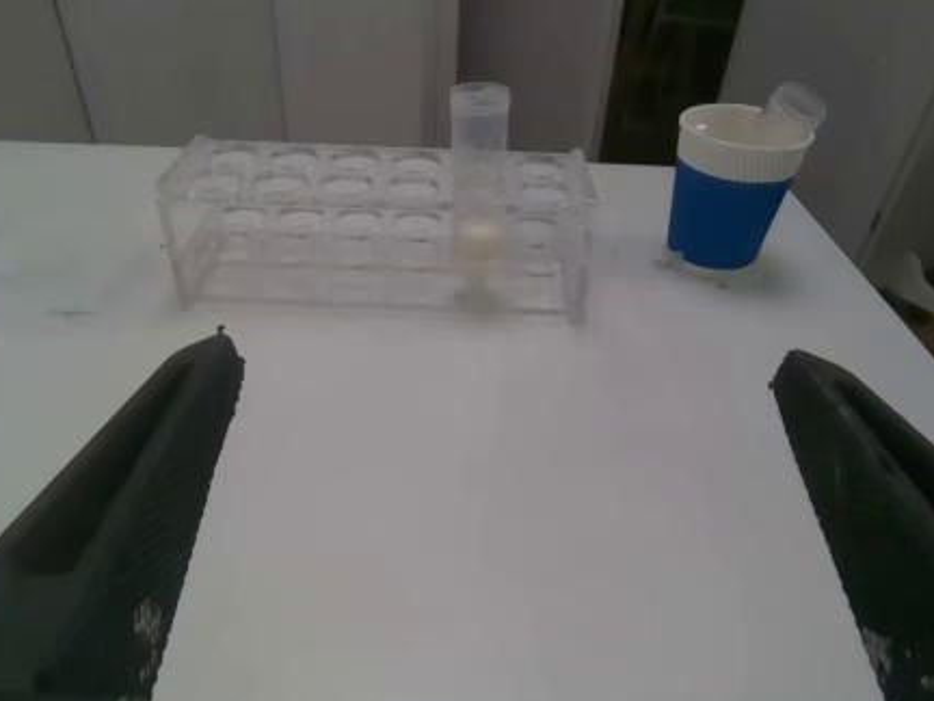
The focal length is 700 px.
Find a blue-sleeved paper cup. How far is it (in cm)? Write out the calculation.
Position in the image: (736, 163)
Opposite edges: (683, 265), (756, 108)
Size in pixels = sqrt((756 - 683)^2 + (265 - 108)^2) = 173 px
True size ≈ 10.6 cm
Depth = focal length * true size / size in pixels = 700 * 10.6 / 173 = 42.9 cm
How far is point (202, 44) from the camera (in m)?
1.27
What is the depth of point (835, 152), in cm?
147.0
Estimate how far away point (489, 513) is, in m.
0.30
